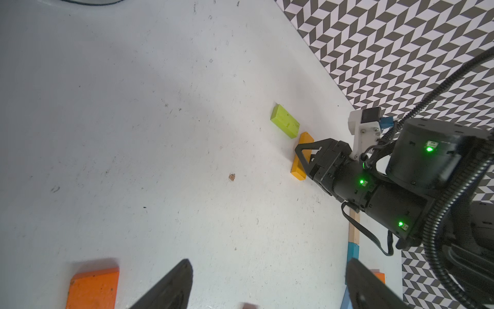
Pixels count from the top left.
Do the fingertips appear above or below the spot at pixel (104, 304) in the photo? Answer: above
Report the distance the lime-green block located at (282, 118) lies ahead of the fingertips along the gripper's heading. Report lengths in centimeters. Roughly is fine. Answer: approximately 26 centimeters
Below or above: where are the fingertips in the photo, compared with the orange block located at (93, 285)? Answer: above
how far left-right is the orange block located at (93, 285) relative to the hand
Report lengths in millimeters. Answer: 138 millimeters to the left
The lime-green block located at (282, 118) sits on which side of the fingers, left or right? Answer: right
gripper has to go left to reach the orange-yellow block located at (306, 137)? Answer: nope
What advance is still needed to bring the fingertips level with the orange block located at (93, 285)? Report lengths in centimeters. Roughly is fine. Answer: approximately 2 centimeters
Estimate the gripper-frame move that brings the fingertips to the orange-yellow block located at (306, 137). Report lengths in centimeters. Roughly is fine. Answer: 10 centimeters to the right / 3 centimeters down / 28 centimeters forward
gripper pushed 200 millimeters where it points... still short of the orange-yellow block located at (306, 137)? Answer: yep
